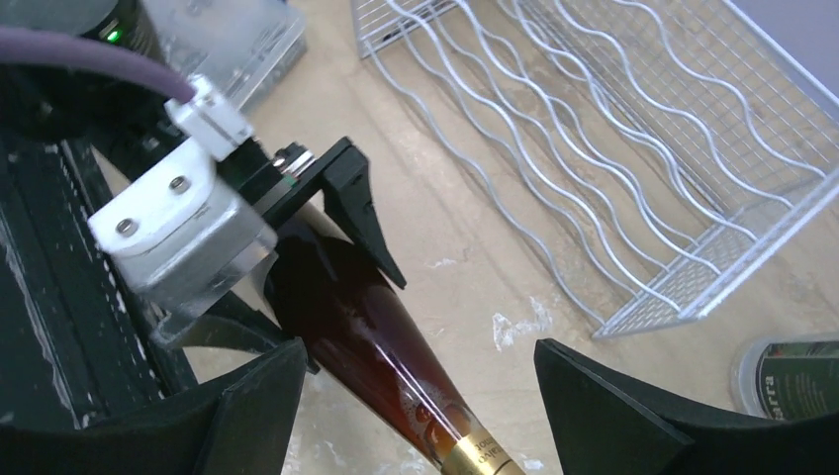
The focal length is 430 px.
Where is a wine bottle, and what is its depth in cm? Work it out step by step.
Location: (330, 296)
Endpoints: (356, 395), (420, 332)
Size in the image = √((420 − 356)² + (395 − 332)²) = 90 px
Real size ≈ 4.9 cm
Depth = focal length × real size ÷ size in the image = 430 × 4.9 ÷ 90 = 23.4 cm
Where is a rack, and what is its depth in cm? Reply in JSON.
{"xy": [717, 177], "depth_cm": 44.6}
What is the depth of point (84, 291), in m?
0.366
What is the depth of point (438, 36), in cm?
47.3
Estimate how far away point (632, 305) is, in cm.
37.7
